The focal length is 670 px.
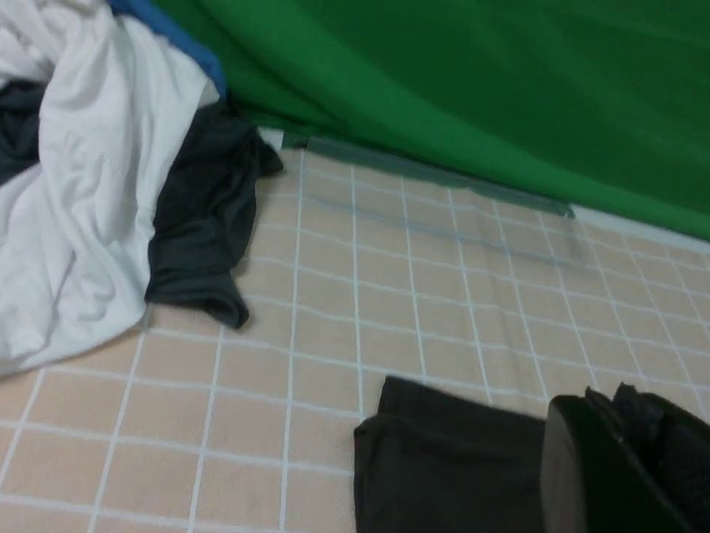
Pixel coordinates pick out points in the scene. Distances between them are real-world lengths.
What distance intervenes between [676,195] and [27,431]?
2.085 feet

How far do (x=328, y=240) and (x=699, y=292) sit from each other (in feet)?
1.246

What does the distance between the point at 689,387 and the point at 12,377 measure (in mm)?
497

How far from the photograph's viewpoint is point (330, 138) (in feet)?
2.094

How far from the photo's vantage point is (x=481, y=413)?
1.475 feet

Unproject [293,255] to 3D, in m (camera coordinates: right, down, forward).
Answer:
(-0.047, -0.008, 0.509)

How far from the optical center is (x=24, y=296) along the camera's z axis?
394 mm

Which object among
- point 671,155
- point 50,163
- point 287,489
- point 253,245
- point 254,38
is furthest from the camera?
point 671,155

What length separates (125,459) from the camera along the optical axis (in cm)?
35.6

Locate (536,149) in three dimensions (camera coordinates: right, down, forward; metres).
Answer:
(0.179, -0.115, 0.664)

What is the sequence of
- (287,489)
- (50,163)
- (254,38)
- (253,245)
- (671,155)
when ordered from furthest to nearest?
(671,155)
(254,38)
(253,245)
(50,163)
(287,489)

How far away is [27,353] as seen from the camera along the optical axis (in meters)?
0.375

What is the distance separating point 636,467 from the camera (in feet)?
0.298

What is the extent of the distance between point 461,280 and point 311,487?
0.774ft

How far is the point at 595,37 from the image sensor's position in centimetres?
59.5

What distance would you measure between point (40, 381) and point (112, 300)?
0.065 m

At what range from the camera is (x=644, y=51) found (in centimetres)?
60.4

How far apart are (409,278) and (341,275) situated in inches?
2.29

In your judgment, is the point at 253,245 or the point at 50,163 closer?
the point at 50,163

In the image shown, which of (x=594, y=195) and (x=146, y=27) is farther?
(x=594, y=195)

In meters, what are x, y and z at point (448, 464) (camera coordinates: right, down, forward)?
(0.058, 0.122, 0.412)

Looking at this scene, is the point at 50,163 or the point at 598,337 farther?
the point at 598,337

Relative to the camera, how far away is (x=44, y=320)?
1.281ft
